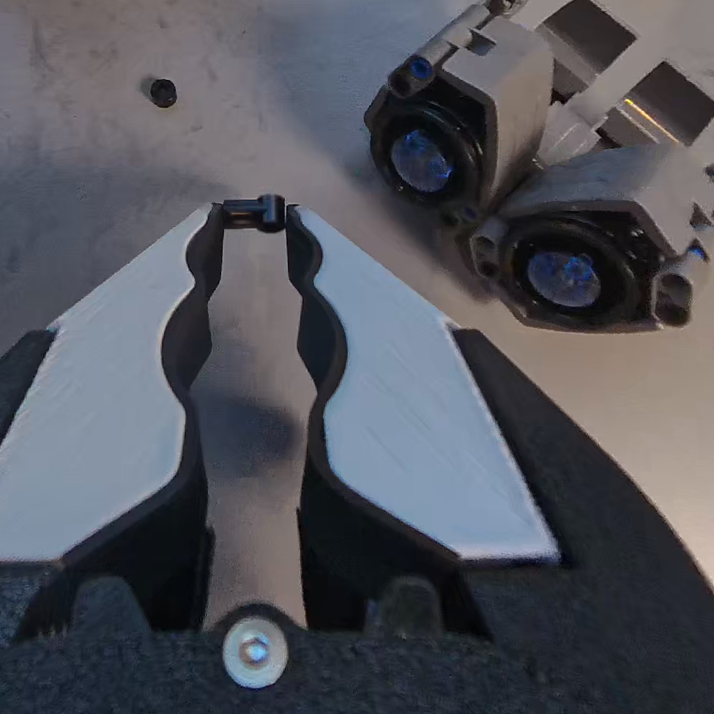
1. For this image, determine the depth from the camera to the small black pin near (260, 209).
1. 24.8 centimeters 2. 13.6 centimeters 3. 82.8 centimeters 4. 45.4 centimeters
2
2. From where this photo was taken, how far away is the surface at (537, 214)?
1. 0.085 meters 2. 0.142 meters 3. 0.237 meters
2
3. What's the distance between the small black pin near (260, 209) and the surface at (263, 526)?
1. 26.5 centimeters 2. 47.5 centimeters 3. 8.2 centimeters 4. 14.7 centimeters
3
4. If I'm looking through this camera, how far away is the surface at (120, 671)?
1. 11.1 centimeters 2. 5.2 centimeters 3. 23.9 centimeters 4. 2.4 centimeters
2
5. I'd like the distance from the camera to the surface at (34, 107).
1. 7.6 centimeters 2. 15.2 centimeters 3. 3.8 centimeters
2
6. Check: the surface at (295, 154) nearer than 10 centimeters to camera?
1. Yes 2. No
2
